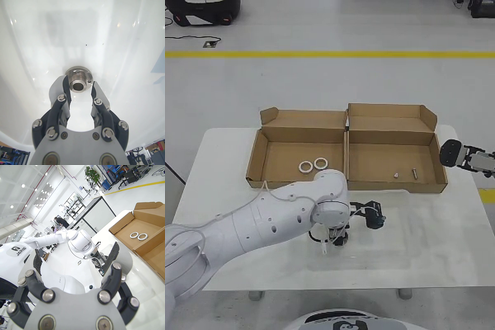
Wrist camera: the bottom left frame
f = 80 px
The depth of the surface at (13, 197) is 3664 millimeters.
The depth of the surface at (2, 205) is 3431 millimeters.
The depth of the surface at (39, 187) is 4487 millimeters.
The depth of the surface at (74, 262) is 2337 millimeters.
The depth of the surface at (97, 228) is 1129 millimeters.
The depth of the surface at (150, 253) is 370 millimeters.
